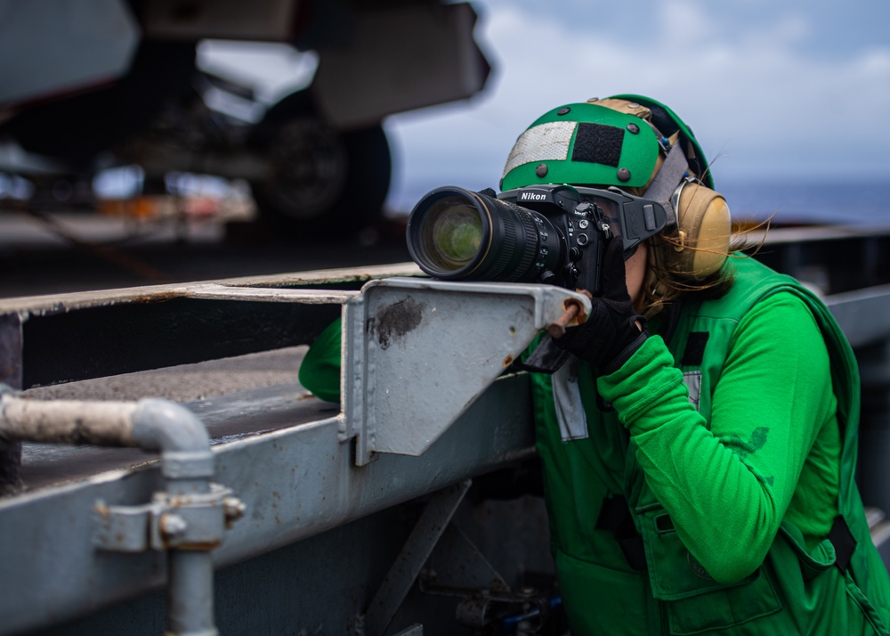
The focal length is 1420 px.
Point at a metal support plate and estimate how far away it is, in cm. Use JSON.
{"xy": [432, 353], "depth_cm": 125.6}
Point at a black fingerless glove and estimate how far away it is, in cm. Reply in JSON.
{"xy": [609, 321], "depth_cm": 132.4}
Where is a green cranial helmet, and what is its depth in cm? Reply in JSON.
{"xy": [601, 145], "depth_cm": 147.0}
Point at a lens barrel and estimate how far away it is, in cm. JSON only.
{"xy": [480, 239], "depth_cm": 129.5}
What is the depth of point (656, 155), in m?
1.495
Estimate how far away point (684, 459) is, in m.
1.333
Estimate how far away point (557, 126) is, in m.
1.500
